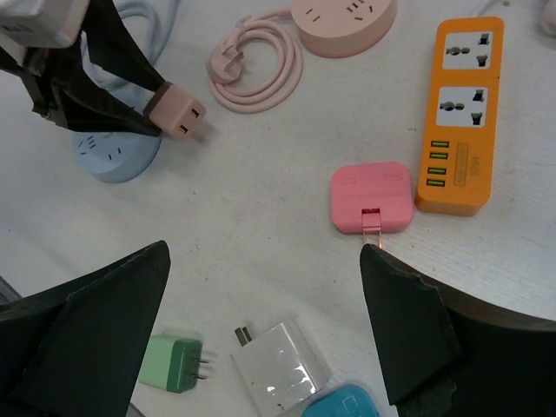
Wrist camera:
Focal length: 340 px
In the image, the sideways direction away from the green plug at 172,360 for the gripper is right.
To line up with the gripper, the pink adapter at 371,200 should be shifted sideways, as seen in the image, to the left.
Side of the round blue socket at 348,401 the gripper is on (as seen in the image): left
The pink adapter at 371,200, as compared with the white adapter at 282,373, is found further to the right in the image.
Vertical direction of the green plug at 172,360 from the pink adapter at 371,200 in the frame: down
